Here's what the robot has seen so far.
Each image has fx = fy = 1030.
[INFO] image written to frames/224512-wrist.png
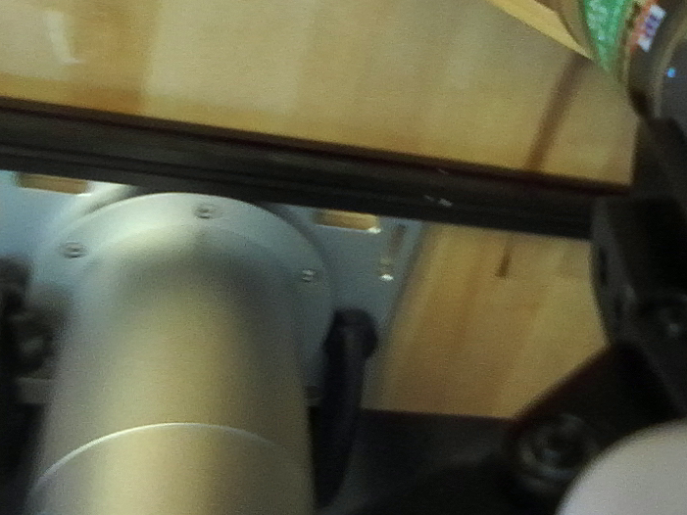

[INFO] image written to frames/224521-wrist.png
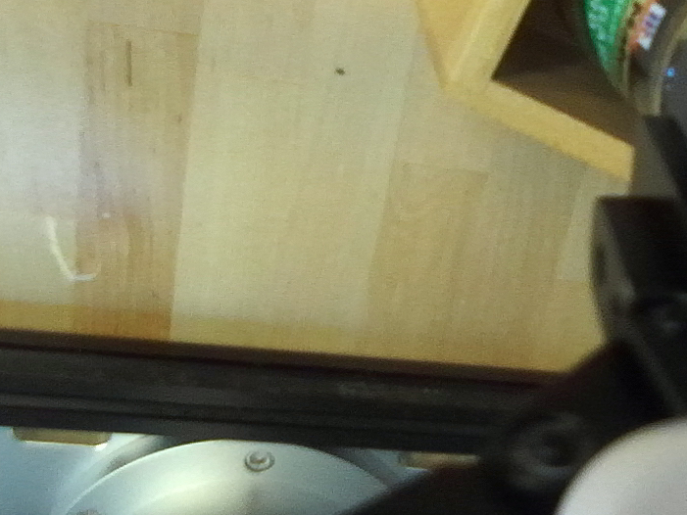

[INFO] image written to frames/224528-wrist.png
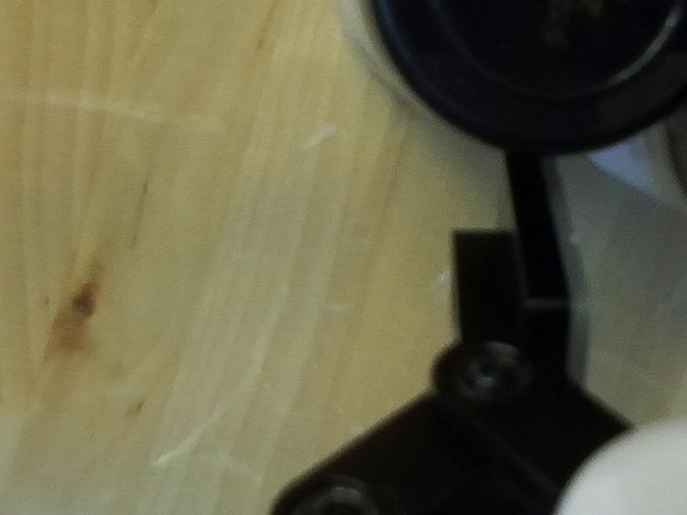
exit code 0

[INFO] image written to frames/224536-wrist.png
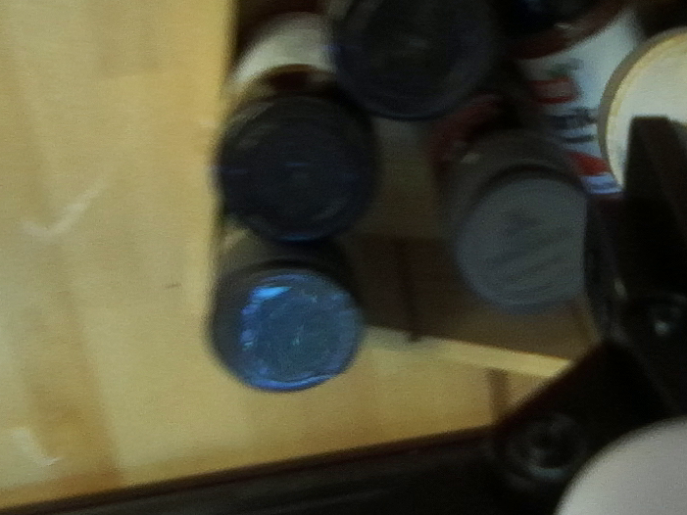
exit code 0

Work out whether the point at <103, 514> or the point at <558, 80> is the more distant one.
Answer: The point at <103, 514> is further.
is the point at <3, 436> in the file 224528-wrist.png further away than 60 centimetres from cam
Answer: no
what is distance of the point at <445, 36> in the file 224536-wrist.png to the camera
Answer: I'd say 25.6 centimetres.
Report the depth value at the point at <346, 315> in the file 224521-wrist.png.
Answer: It's about 31.9 centimetres away.
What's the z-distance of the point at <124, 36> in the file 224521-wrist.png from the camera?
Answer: Maybe 27.0 centimetres.
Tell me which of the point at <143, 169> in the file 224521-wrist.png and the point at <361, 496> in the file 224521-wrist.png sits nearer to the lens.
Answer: Should be the point at <143, 169> in the file 224521-wrist.png.
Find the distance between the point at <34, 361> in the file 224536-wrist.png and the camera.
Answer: I'd estimate 43.3 centimetres.
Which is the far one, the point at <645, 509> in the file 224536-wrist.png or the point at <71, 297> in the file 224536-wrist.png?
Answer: The point at <71, 297> in the file 224536-wrist.png, I'd say.
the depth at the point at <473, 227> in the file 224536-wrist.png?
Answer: The camera is 28.0 centimetres from the point at <473, 227> in the file 224536-wrist.png.
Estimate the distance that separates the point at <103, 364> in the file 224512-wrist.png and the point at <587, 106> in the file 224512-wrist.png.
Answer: 22.1 centimetres or so.
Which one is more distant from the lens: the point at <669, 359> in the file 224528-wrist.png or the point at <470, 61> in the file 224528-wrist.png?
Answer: The point at <669, 359> in the file 224528-wrist.png sits farther back.
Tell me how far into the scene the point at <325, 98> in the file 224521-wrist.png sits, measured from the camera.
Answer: Approximately 28.1 centimetres.
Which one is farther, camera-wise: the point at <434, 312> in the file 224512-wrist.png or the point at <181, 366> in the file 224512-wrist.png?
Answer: The farther one is the point at <434, 312> in the file 224512-wrist.png.
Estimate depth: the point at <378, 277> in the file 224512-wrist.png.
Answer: I'd say 46.3 centimetres.
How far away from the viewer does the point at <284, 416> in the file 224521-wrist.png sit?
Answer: The camera is 31.8 centimetres from the point at <284, 416> in the file 224521-wrist.png.
